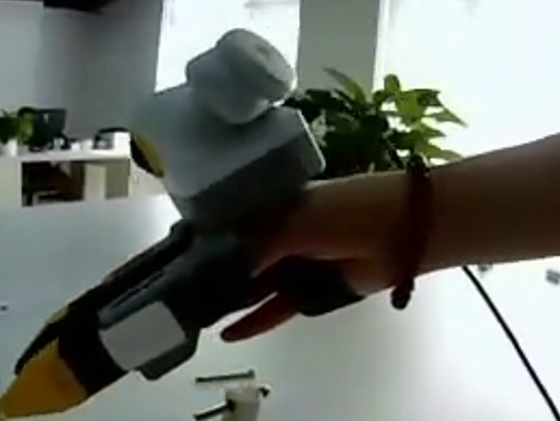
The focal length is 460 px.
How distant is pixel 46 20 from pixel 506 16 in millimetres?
5117

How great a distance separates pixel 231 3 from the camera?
3.957 m

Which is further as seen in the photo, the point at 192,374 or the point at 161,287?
the point at 192,374

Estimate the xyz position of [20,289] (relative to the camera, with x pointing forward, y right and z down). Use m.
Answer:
(0.484, -0.310, 0.084)

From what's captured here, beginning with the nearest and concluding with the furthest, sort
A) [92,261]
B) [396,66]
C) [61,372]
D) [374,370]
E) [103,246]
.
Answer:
1. [61,372]
2. [374,370]
3. [92,261]
4. [103,246]
5. [396,66]

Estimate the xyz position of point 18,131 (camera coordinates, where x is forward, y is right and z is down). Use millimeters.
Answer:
(3056, -1903, -702)

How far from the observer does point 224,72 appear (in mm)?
183

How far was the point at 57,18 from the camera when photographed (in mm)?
5113

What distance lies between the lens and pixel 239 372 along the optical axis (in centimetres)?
37.4

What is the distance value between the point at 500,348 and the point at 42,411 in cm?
54.2

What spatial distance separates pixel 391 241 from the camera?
0.198m

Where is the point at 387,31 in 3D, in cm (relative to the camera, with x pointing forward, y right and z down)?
(279.5, 72.4, -118.7)

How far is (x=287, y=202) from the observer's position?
0.655 ft

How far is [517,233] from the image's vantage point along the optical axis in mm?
191

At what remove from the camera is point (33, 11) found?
15.962ft

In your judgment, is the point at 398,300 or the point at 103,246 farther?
the point at 103,246

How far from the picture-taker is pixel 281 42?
359.4 cm

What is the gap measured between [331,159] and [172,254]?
68.0 centimetres

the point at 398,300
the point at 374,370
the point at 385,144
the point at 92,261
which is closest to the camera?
the point at 398,300

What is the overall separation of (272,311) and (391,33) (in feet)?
9.566

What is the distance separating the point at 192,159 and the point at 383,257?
0.091 m

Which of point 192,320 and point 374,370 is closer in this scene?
point 192,320

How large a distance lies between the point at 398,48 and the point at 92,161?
253.8 centimetres
